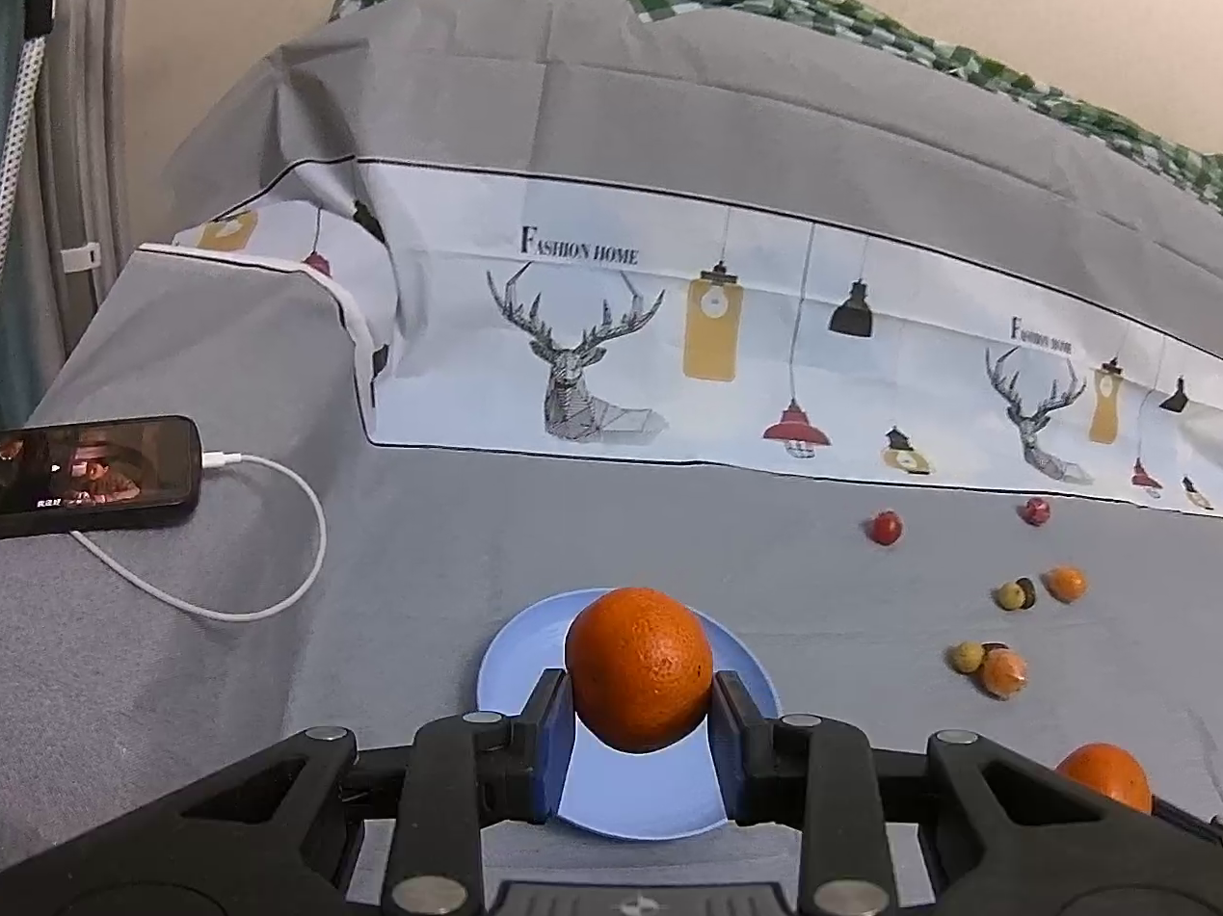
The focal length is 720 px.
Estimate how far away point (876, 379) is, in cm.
80.4
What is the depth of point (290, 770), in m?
0.084
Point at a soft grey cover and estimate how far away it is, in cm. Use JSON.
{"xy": [397, 565], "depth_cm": 51.7}
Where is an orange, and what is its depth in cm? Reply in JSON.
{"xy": [637, 667], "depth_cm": 13.9}
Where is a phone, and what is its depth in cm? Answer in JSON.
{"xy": [63, 480], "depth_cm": 26.6}
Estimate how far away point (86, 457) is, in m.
0.283
